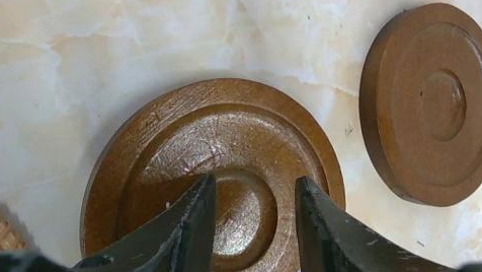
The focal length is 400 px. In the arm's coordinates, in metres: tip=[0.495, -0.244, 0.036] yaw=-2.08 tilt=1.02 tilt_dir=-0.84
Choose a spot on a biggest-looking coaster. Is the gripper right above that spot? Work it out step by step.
Biggest-looking coaster: pixel (238, 130)
Spot straight below the gripper: (248, 185)
Offset right in the image ≈ -0.005 m
Offset up in the image ≈ 0.021 m
Image right, in the arm's axes = (cos(yaw), sin(yaw)) = (cos(-2.08), sin(-2.08)) = (-0.487, -0.873)
Image up, in the arm's axes = (-sin(yaw), cos(yaw)) = (0.873, -0.487)
Move = offset right × image right + offset up × image up = -0.005 × (-0.487, -0.873) + 0.021 × (0.873, -0.487) = (0.021, -0.006) m
New position = tip + move = (0.495, -0.244) + (0.021, -0.006) = (0.516, -0.250) m
Length of the move = √(0.021² + (-0.006)²) = 0.022 m
Lined up (within 0.02 m)? 0.022 ≥ 0.02, so no
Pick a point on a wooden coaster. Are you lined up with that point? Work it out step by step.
Wooden coaster: pixel (431, 84)
Spot straight below the gripper: (248, 185)
Offset right in the image ≈ 0.113 m
Offset up in the image ≈ 0.050 m
Image right, in the arm's axes = (cos(yaw), sin(yaw)) = (cos(-2.08), sin(-2.08)) = (-0.487, -0.873)
Image up, in the arm's axes = (-sin(yaw), cos(yaw)) = (0.873, -0.487)
Move = offset right × image right + offset up × image up = 0.113 × (-0.487, -0.873) + 0.050 × (0.873, -0.487) = (-0.011, -0.123) m
New position = tip + move = (0.495, -0.244) + (-0.011, -0.123) = (0.484, -0.367) m
Length of the move = √((-0.011)² + (-0.123)²) = 0.123 m
Lined up (within 0.02 m)? 0.123 ≥ 0.02, so no
